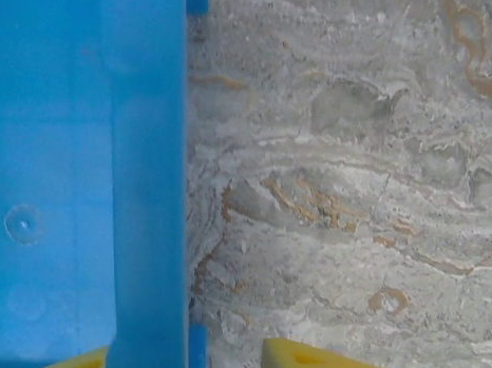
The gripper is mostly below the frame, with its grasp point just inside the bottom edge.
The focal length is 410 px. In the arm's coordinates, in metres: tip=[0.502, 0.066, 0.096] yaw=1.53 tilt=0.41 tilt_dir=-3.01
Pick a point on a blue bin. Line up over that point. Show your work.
Blue bin: pixel (18, 76)
Going straight down, the gripper lands at: (209, 284)
Offset right in the image ~ -0.076 m
Offset up in the image ~ 0.085 m
Image right, in the arm's axes = (cos(yaw), sin(yaw)) = (cos(1.53), sin(1.53)) = (0.041, 0.999)
Image up, in the arm's axes = (-sin(yaw), cos(yaw)) = (-0.999, 0.041)
Move = offset right * image right + offset up * image up = -0.076 * (0.041, 0.999) + 0.085 * (-0.999, 0.041) = (-0.088, -0.072) m
New position = tip + move = (0.502, 0.066) + (-0.088, -0.072) = (0.414, -0.006) m
Length of the move = sqrt((-0.088)**2 + (-0.072)**2) = 0.114 m
Lined up to begin with (within 0.02 m)? 0.114 >= 0.02, so no
